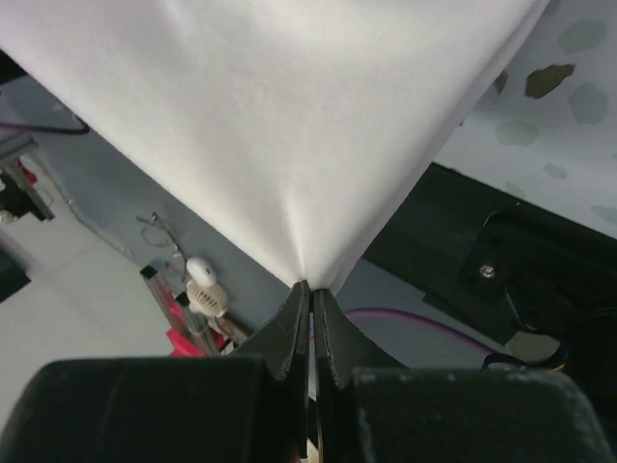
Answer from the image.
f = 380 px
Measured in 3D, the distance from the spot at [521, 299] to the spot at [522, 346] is 49 mm.
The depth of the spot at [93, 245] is 3476 mm.
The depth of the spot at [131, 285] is 3302 mm.
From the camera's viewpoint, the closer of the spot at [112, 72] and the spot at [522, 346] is the spot at [112, 72].
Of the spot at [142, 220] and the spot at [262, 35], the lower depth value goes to the spot at [262, 35].
